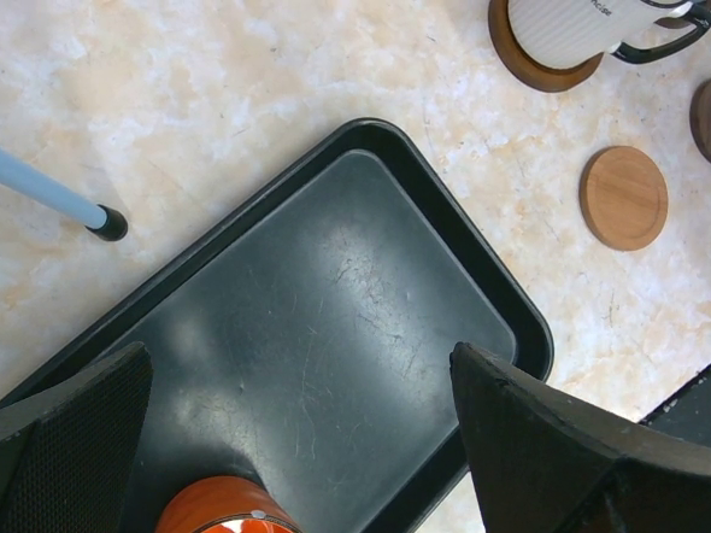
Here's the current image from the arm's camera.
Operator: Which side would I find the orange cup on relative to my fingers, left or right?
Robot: left
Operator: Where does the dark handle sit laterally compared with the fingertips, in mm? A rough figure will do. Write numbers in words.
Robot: right: two hundred seventy-three millimetres
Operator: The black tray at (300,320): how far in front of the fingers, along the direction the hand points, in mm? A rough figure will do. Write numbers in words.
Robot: one hundred thirty-five millimetres
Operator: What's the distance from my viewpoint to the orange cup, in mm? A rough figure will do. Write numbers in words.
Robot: two hundred sixty-five millimetres
